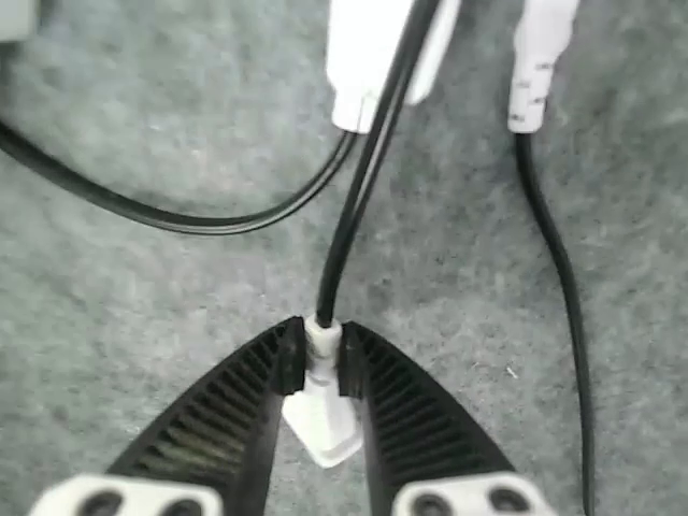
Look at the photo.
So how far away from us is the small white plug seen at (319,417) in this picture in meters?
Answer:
around 0.136 meters
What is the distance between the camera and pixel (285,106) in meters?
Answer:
around 0.115 meters
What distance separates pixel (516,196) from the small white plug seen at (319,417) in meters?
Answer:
around 0.080 meters
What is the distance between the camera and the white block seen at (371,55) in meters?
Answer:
around 0.087 meters
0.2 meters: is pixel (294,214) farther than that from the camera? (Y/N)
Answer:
N
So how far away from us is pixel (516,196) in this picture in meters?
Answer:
around 0.121 meters
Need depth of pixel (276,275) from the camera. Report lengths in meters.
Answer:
around 0.131 meters
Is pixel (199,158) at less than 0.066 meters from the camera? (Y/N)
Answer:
N
